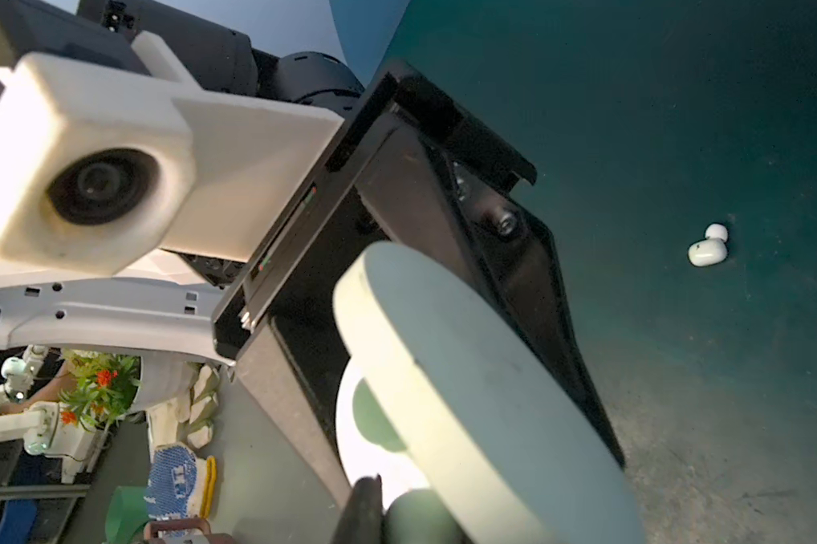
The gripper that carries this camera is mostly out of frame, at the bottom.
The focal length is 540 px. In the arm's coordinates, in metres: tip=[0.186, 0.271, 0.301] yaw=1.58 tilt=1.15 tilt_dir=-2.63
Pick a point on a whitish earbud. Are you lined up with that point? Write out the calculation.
Whitish earbud: pixel (707, 248)
Where the gripper would land if lowered vertically: (435, 512)
Gap right in the image ~ -0.034 m, after correcting for the viewing angle (in raw pixels, the point is right of the landing spot)
Gap up in the image ~ 0.133 m
Image right, in the arm's axes = (cos(yaw), sin(yaw)) = (cos(1.58), sin(1.58)) = (-0.009, 1.000)
Image up, in the arm's axes = (-sin(yaw), cos(yaw)) = (-1.000, -0.009)
Move = gap right * image right + gap up * image up = -0.034 * (-0.009, 1.000) + 0.133 * (-1.000, -0.009) = (-0.133, -0.035) m
New position = tip + move = (0.186, 0.271) + (-0.133, -0.035) = (0.053, 0.236) m
Length of the move = sqrt((-0.133)**2 + (-0.035)**2) = 0.138 m
Lined up (within 0.02 m)? 0.138 >= 0.02, so no
